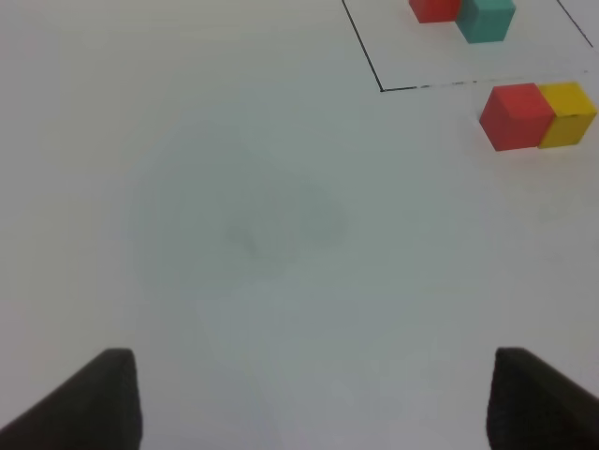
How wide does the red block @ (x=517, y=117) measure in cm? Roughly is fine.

~6 cm

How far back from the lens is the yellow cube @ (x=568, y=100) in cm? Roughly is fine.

~48 cm

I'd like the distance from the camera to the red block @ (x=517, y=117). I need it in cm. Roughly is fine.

~48 cm

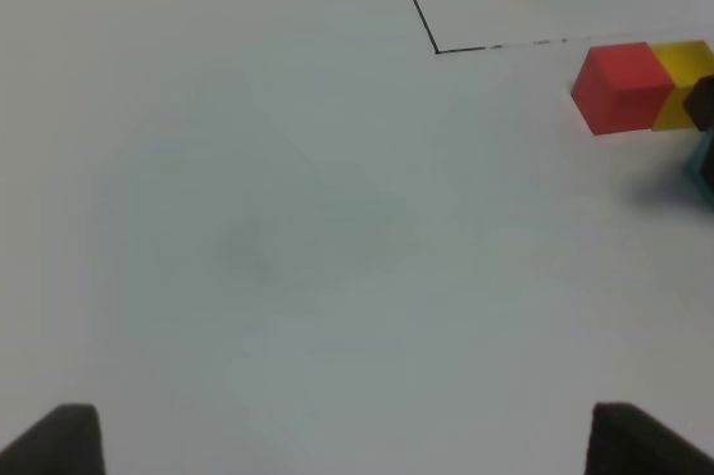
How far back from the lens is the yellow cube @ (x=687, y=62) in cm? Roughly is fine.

~49 cm

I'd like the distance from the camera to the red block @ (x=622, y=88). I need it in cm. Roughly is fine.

~48 cm

